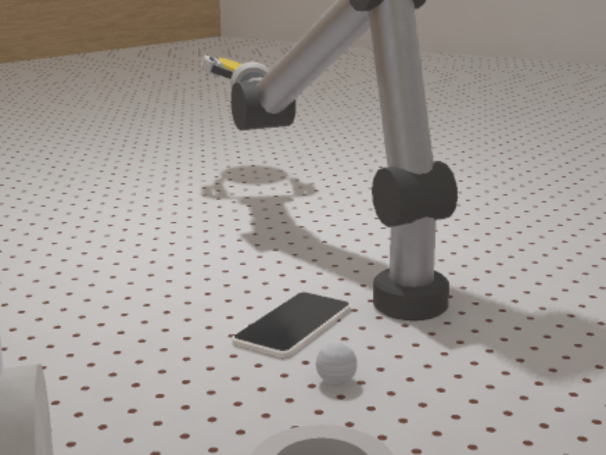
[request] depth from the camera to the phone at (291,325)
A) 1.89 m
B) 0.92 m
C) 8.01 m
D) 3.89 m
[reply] B
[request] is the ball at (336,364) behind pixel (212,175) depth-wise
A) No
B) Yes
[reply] A
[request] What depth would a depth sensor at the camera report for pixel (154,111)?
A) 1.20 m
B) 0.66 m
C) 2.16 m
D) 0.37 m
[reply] C
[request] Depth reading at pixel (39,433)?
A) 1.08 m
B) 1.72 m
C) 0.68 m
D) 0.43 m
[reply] D
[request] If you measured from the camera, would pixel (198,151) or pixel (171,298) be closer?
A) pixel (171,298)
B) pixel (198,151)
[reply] A
